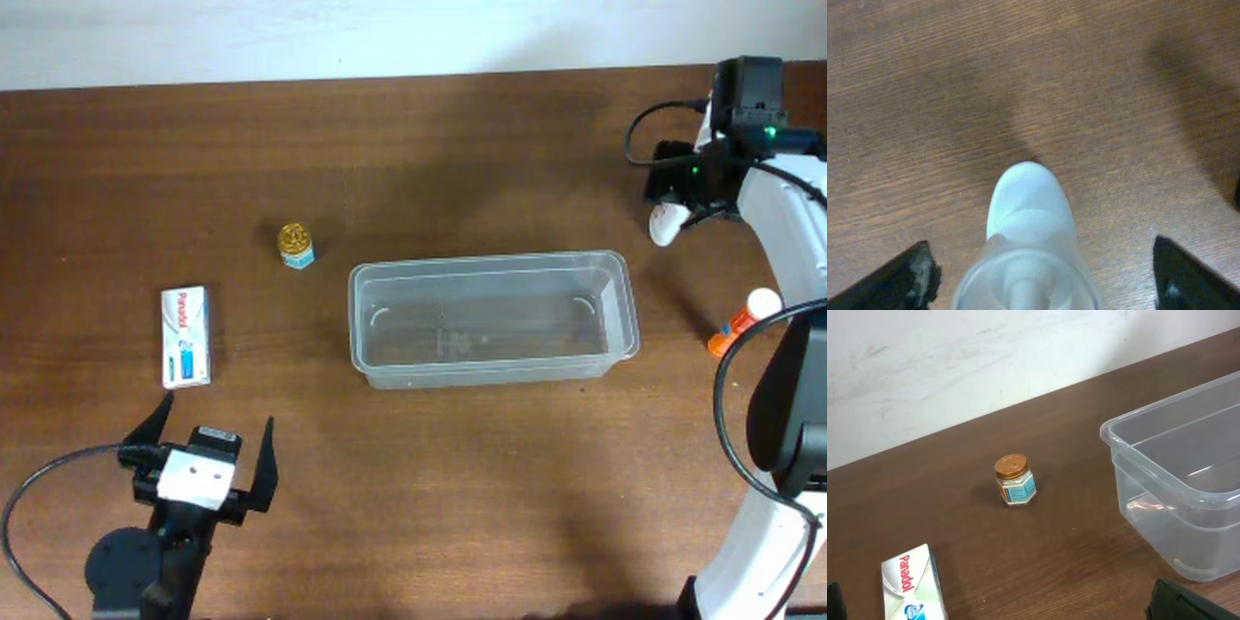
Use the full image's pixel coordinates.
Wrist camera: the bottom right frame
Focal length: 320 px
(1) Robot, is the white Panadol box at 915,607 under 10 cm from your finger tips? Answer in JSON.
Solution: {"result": false}
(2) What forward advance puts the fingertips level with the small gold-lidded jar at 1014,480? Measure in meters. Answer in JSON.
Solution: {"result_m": 0.257}
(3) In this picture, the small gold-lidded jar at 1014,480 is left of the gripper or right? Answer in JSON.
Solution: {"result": "right"}
